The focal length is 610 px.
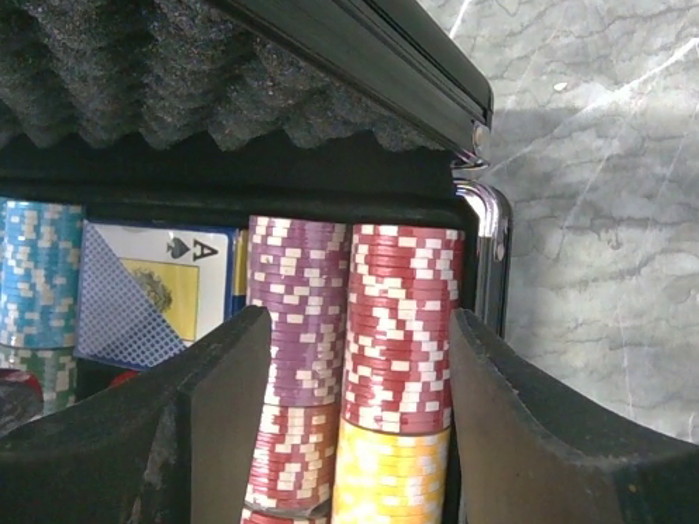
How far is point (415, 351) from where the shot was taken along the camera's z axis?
19.8 centimetres

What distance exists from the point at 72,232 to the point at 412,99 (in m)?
0.22

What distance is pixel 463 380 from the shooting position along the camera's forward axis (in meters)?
0.12

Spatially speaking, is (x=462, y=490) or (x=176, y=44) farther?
(x=462, y=490)

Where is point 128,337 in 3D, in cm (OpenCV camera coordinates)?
(-9.7, 3.3, 27.4)

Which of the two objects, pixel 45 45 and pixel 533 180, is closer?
pixel 45 45

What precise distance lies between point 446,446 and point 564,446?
14.7 centimetres

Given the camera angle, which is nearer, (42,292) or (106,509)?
(106,509)

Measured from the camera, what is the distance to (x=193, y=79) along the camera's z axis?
0.15 m

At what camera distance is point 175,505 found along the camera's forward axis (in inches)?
3.41

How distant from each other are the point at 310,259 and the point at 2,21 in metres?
0.12

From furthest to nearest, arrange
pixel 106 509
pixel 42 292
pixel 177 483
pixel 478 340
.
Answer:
pixel 42 292, pixel 478 340, pixel 177 483, pixel 106 509

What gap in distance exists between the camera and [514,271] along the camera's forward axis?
0.23 meters

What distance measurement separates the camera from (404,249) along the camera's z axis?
7.76 inches

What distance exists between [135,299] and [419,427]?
0.14m

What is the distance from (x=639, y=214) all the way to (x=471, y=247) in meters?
0.06

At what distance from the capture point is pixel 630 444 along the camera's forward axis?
0.223ft

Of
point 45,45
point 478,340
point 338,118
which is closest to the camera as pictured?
point 478,340

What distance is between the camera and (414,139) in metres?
0.19

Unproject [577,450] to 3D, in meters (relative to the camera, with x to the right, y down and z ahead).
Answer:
(0.024, 0.020, 0.063)

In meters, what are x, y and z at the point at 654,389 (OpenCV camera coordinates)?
(0.105, 0.044, 0.205)

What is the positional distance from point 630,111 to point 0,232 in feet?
0.96

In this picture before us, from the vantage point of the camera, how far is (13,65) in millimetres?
164
